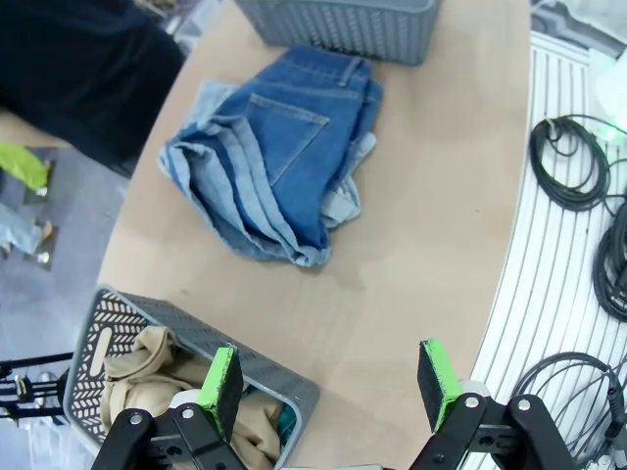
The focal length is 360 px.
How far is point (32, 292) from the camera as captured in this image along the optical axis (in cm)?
175.0

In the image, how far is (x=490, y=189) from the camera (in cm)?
42.6

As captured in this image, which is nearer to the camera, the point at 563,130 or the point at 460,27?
the point at 460,27

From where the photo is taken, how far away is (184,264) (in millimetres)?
508

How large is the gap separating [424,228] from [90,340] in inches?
18.36

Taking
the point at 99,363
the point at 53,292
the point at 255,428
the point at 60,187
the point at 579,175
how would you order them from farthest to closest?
the point at 60,187
the point at 53,292
the point at 579,175
the point at 99,363
the point at 255,428

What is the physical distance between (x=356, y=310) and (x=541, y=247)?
356 millimetres

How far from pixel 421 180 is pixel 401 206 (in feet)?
0.147

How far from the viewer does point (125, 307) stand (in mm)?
444

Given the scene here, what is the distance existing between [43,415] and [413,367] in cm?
144.7

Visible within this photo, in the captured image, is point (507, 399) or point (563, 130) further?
point (563, 130)

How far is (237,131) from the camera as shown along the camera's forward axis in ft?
1.484

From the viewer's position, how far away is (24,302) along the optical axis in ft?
5.771

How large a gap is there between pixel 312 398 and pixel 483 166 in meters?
0.366

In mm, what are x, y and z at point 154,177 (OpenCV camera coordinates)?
(-267, -98, 553)

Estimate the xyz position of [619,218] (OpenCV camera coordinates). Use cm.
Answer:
(54.3, -3.1, 45.8)

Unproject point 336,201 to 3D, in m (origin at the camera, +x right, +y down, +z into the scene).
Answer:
(0.029, -0.042, 0.430)

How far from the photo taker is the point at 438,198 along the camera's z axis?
440 mm

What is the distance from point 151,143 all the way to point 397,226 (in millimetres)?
439

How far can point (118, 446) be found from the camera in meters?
0.073

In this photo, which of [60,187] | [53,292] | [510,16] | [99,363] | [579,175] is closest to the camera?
[99,363]

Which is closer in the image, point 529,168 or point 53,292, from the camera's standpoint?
point 529,168

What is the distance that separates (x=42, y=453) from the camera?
4.779ft
